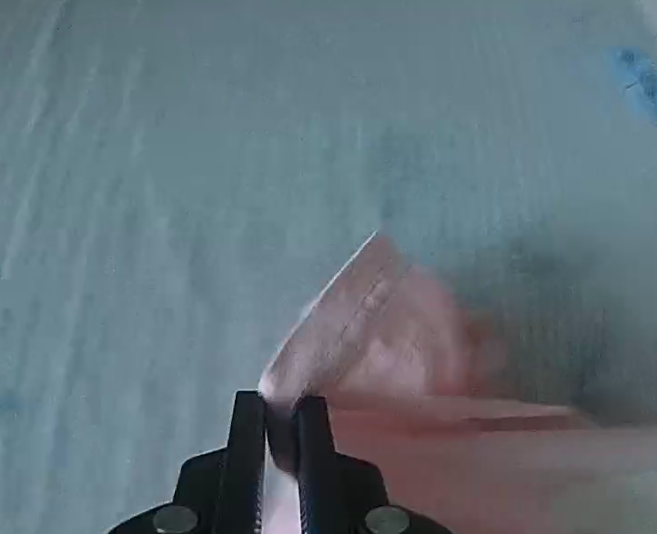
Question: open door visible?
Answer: nope

